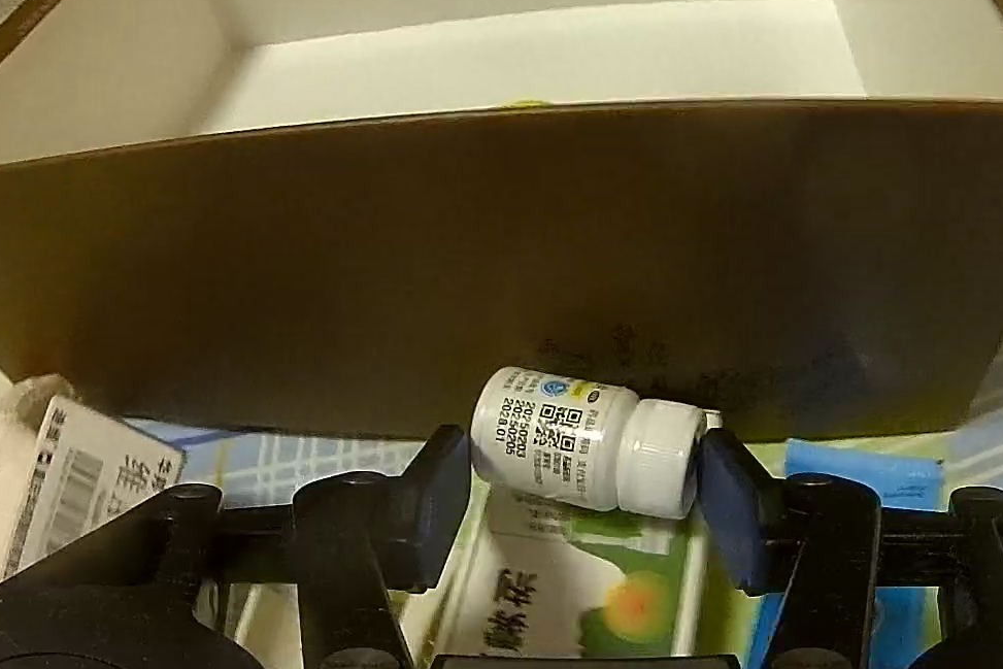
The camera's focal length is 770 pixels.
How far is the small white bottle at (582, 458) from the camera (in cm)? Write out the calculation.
Real span ≈ 2.3 cm
Endpoints: (574, 503), (597, 383)
Apparent span = √((597 − 574)² + (503 − 383)²) = 122 px
Distance = focal length × real span ÷ apparent span = 770 × 2.3 ÷ 122 = 14.5 cm
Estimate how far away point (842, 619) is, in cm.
6.4
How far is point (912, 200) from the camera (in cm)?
13.8
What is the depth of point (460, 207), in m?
0.148
